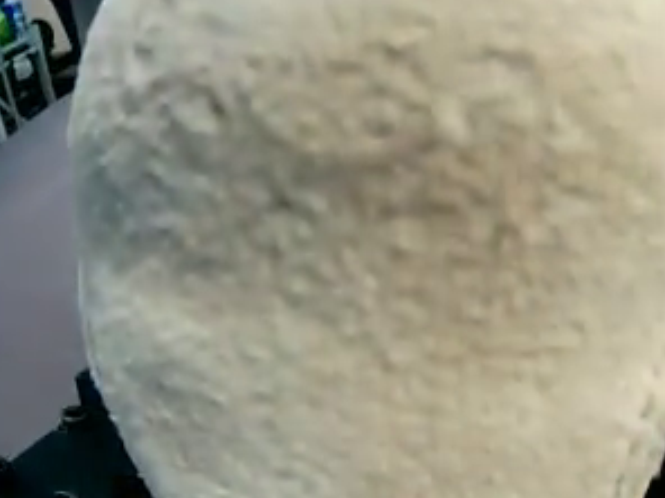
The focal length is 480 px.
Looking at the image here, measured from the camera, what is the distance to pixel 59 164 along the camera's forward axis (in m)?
0.305

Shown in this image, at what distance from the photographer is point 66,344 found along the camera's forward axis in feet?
0.543

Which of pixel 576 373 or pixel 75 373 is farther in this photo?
pixel 75 373

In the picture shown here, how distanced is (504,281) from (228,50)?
1.33 inches

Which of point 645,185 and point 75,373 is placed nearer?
point 645,185

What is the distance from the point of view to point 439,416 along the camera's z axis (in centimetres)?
4.4

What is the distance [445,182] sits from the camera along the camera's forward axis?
0.133 feet

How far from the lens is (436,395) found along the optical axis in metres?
0.044

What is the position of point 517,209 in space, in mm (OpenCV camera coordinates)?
(17, -3, 40)

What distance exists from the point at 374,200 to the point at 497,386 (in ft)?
0.072

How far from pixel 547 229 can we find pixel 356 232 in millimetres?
18

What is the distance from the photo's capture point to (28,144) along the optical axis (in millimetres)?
355

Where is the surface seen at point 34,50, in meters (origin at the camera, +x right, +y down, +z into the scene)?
(-1.378, -0.773, 1.672)

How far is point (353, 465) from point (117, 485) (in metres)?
0.047

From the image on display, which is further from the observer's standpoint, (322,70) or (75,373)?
(75,373)

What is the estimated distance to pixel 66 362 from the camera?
0.520ft

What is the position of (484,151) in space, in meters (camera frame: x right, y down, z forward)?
(0.013, -0.008, 0.039)

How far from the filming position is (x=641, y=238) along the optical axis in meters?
0.041

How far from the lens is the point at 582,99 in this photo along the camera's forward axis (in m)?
0.037
